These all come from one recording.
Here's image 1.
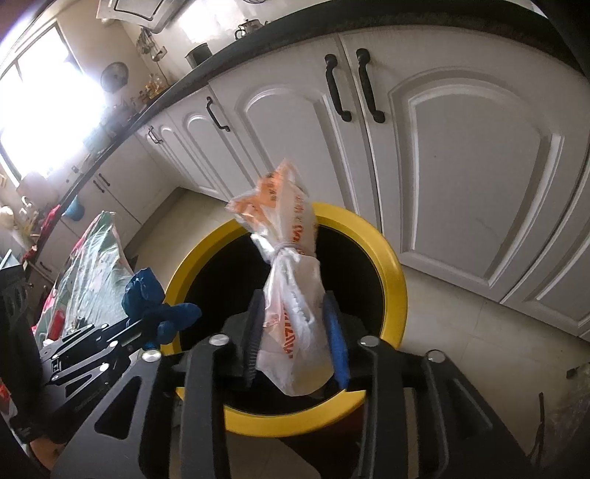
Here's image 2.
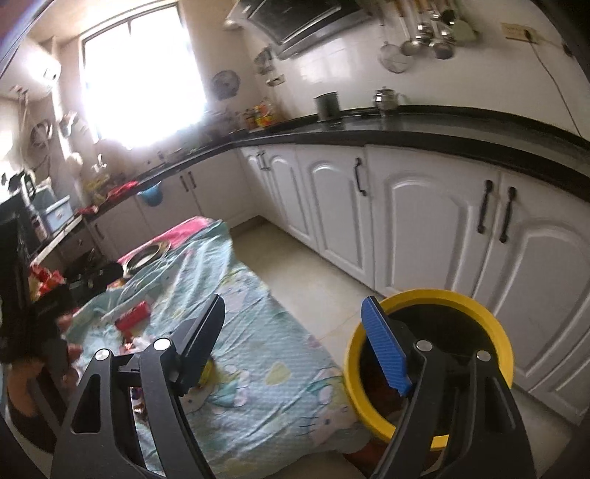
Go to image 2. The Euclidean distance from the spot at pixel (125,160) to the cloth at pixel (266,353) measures 85.2 inches.
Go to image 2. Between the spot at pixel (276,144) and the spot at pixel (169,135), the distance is 52.7 inches.
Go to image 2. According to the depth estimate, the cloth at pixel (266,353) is 10.9 inches from the camera.
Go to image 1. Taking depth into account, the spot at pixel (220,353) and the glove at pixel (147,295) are 4.8 inches apart.
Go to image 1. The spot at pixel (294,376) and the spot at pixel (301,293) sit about 2.0 inches from each other.
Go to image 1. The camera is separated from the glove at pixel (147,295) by 6.0 inches.
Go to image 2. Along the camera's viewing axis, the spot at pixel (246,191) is 68.0 inches out.
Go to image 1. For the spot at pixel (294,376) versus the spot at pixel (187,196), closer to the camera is the spot at pixel (294,376).
